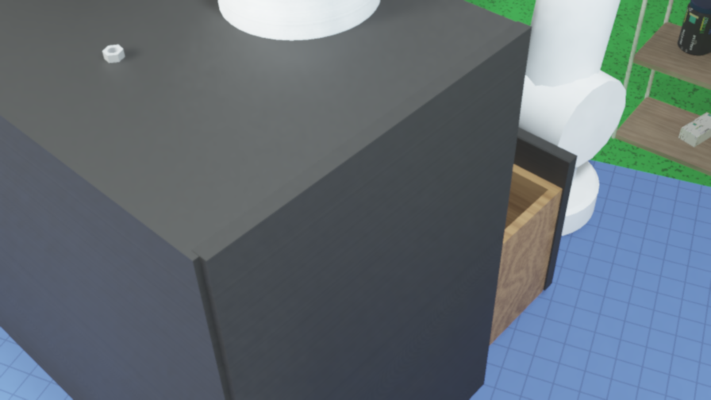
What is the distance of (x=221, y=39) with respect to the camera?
0.475 meters

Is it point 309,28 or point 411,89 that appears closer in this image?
point 411,89

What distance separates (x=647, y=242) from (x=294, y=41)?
1.637 feet

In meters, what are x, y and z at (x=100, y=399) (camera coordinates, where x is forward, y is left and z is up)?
(0.632, 0.192, -0.150)

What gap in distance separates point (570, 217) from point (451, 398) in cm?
24.8

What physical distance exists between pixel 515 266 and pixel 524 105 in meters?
0.159

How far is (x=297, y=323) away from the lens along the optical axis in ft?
1.408

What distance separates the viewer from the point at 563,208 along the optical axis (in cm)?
70.6

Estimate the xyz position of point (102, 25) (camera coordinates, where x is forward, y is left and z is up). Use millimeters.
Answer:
(490, 148, 102)

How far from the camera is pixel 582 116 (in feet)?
2.430

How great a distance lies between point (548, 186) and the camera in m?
0.689

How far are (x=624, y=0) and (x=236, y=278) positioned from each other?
8.074ft

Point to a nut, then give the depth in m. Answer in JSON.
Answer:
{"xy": [113, 53], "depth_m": 0.458}

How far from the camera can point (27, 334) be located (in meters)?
0.699

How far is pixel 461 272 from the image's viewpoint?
1.846 ft

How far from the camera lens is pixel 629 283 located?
0.790 meters

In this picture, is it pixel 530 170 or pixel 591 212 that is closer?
pixel 530 170

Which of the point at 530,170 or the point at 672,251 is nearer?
the point at 530,170
